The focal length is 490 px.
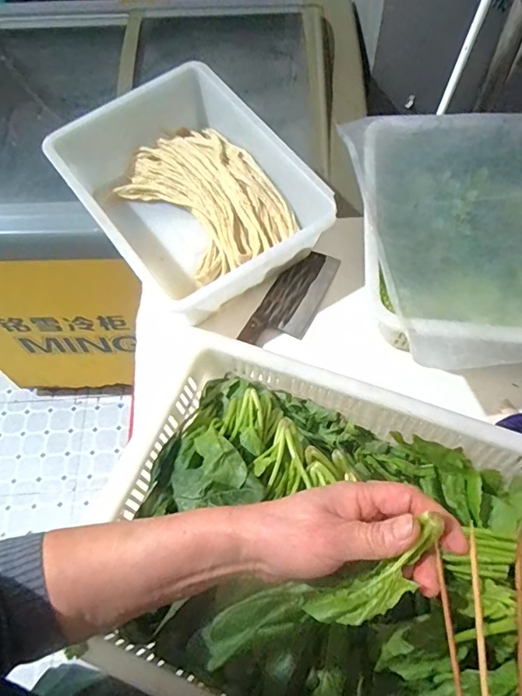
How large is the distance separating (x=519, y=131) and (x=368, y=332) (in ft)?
1.43

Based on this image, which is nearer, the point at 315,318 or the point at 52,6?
the point at 315,318

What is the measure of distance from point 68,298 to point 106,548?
0.85 meters

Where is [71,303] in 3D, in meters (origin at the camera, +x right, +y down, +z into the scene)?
(-0.429, -0.101, 1.107)

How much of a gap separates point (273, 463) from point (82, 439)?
1084mm

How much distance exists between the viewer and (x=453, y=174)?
2.619 ft

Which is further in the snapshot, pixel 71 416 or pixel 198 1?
pixel 71 416

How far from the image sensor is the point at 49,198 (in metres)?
0.95

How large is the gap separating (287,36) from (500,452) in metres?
1.04

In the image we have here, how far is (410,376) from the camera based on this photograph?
0.74m

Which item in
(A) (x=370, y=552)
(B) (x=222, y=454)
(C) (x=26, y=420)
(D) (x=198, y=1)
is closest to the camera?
(A) (x=370, y=552)

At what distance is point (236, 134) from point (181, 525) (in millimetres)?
743

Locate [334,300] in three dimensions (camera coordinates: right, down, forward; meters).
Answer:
(0.123, -0.079, 0.819)

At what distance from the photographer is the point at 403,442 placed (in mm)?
621

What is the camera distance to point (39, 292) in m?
1.07

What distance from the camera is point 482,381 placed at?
2.420ft

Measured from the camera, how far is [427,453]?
614mm

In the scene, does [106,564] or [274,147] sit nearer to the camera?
[106,564]

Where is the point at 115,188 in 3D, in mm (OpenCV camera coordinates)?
(-264, -291, 890)

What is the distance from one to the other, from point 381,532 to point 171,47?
1.13 meters

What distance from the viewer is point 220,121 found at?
2.927ft

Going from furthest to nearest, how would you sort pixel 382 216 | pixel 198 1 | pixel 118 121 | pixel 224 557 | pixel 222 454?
pixel 198 1 → pixel 118 121 → pixel 382 216 → pixel 222 454 → pixel 224 557

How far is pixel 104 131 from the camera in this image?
84.2cm
